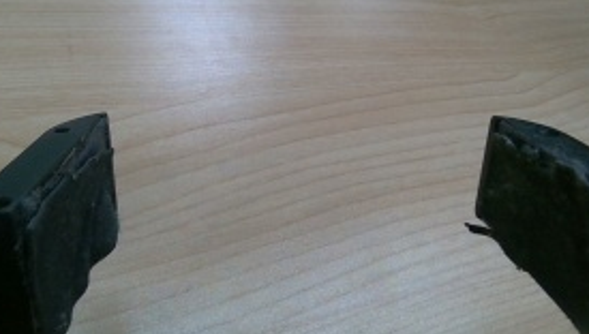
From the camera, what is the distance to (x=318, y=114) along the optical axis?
0.598ft

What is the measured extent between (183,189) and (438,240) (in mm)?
83

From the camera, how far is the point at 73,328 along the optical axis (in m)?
0.110

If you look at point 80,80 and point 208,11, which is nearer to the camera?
point 80,80

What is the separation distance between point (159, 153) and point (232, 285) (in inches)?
2.02

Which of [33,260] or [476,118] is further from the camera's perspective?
[476,118]

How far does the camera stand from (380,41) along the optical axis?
22.9 centimetres

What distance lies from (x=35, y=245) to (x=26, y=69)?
0.404 ft

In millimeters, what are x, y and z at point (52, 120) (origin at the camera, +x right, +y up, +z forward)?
(-81, 15, 148)

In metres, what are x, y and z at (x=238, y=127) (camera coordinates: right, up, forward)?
(-0.020, 0.014, 0.167)

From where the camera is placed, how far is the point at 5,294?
6.4cm

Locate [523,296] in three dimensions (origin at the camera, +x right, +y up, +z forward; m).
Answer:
(0.069, -0.039, 0.150)

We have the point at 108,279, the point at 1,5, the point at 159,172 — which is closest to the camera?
the point at 108,279

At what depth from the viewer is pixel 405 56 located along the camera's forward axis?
8.83 inches

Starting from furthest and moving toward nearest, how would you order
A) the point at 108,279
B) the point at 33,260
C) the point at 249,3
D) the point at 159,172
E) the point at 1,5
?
the point at 249,3, the point at 1,5, the point at 159,172, the point at 108,279, the point at 33,260

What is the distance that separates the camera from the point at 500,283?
0.151 m

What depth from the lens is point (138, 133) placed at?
0.154 meters

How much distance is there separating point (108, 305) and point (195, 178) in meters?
0.047

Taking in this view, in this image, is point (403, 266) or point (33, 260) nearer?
point (33, 260)

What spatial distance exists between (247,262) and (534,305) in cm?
8.7

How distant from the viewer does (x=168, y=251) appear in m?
0.129

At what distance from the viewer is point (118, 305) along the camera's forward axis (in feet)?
0.382

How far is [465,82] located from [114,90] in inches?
6.18
